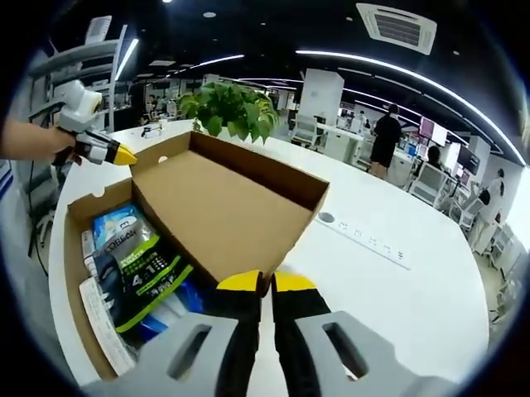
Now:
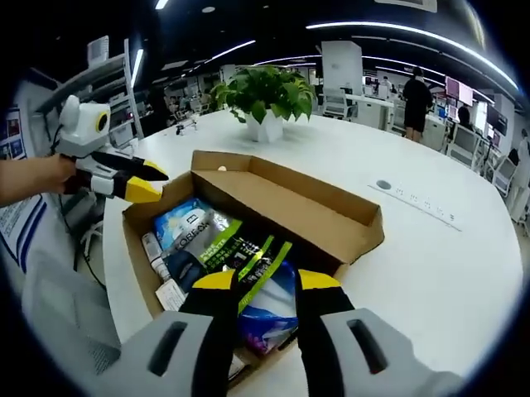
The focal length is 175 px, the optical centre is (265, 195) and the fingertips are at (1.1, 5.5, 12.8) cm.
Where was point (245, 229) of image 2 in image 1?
[160, 244]
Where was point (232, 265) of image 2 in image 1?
[142, 276]
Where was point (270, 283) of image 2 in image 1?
[172, 300]
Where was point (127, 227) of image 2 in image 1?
[68, 221]
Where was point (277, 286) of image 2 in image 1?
[178, 302]
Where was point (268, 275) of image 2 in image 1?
[167, 292]
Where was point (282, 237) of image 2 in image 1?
[187, 260]
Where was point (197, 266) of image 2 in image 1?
[116, 271]
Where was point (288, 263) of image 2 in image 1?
[187, 284]
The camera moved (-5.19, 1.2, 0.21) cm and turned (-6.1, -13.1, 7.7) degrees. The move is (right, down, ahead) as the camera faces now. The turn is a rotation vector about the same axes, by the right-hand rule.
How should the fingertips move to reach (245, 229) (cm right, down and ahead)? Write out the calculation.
Same point in image 1: (160, 244)
Lens distortion: too large to triangulate
Depth by eye: about 21.3 cm
Right of the camera = (x - centre x) * depth / focal length = (245 - 265) * 21.3 / 175 = -2.4 cm
Down from the camera = (y - centre y) * depth / focal length = (229 - 195) * 21.3 / 175 = 4.1 cm
Offset = (right, down, depth) - fingertips = (-2.4, 4.1, 21.3) - (1.1, 5.5, 12.8) = (-3.5, -1.4, 8.5) cm
Is that point where the fingertips would close? no
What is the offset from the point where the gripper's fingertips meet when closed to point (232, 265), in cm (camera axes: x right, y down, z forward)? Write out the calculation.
Same point in image 1: (142, 276)
Lens distortion: too large to triangulate
Depth by eye: about 17.5 cm
Right of the camera: about -3.6 cm
Down from the camera: about 7.6 cm
Offset = (right, down, depth) - fingertips = (-3.6, 7.6, 17.5) - (1.1, 5.5, 12.8) = (-4.7, 2.1, 4.7) cm
Is that point where the fingertips would close? no
